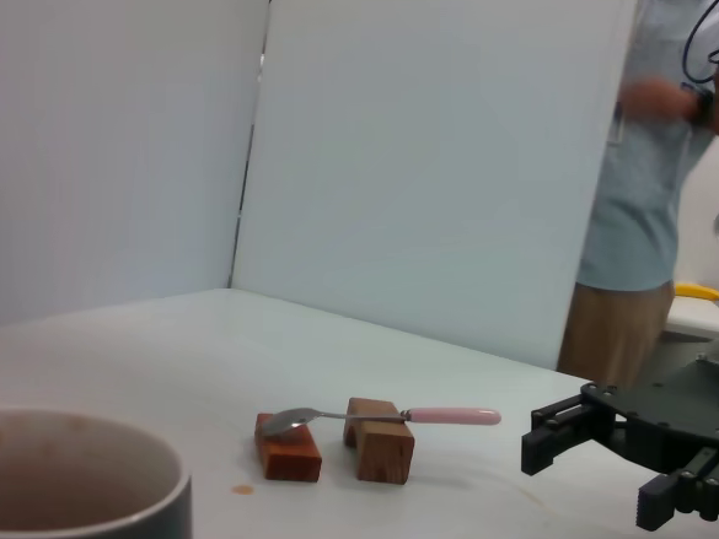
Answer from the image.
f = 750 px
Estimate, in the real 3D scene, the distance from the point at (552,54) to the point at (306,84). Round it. 29 cm
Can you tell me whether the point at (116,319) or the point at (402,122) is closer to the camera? the point at (116,319)
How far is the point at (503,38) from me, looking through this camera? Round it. 83 cm
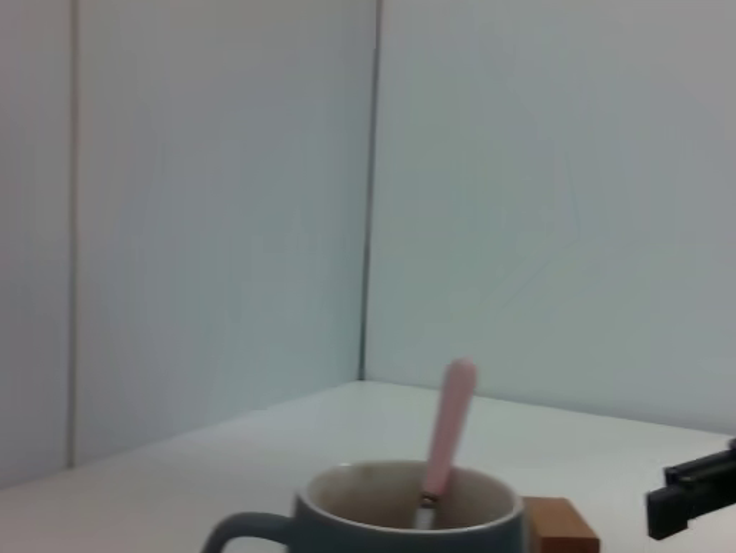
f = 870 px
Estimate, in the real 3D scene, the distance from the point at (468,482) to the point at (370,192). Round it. 68 cm
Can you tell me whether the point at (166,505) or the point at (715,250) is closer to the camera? the point at (166,505)
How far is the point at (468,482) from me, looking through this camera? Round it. 32 cm
